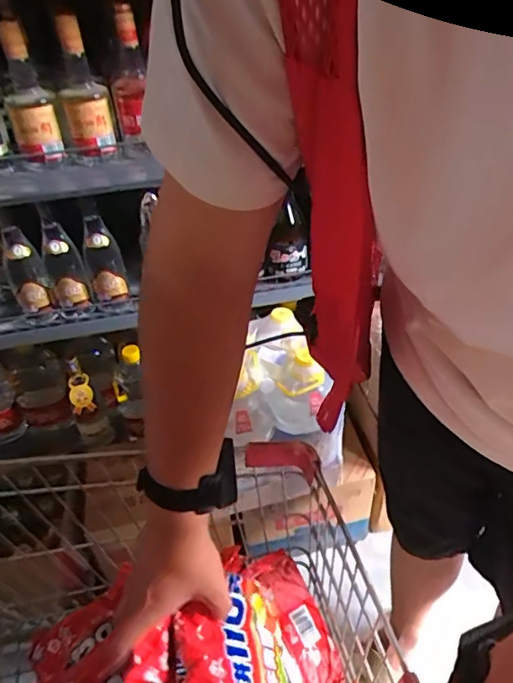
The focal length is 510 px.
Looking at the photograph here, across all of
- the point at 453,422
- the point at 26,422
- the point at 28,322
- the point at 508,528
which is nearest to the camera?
the point at 453,422

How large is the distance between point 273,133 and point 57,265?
2.669 ft

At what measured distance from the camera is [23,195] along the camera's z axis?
95.2cm

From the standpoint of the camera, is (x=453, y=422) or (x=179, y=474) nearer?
(x=179, y=474)

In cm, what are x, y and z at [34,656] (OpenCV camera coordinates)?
(-27.7, 39.3, 63.8)

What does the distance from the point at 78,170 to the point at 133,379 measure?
1.579ft

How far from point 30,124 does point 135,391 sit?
610 millimetres

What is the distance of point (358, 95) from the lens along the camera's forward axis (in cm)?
26.4

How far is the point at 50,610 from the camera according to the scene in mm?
689

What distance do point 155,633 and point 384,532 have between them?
2.675ft

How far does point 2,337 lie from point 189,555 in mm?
746

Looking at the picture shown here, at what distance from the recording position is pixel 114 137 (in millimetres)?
876

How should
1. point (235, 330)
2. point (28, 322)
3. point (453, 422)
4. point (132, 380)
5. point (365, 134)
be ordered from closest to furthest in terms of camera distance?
1. point (365, 134)
2. point (235, 330)
3. point (453, 422)
4. point (28, 322)
5. point (132, 380)

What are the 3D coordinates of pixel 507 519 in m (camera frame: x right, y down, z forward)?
(0.304, 0.216, 0.619)

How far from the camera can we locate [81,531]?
106.4 centimetres

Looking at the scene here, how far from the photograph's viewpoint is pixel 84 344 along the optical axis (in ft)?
4.27

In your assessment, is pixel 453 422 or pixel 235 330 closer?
pixel 235 330

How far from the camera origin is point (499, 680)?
295 mm

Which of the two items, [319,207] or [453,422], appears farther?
[453,422]

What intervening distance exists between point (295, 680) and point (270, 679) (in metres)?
0.07

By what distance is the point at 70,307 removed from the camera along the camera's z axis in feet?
3.49

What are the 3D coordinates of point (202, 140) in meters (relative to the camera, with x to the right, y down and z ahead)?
(-0.033, -0.125, 0.317)

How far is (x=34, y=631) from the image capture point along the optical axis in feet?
2.42
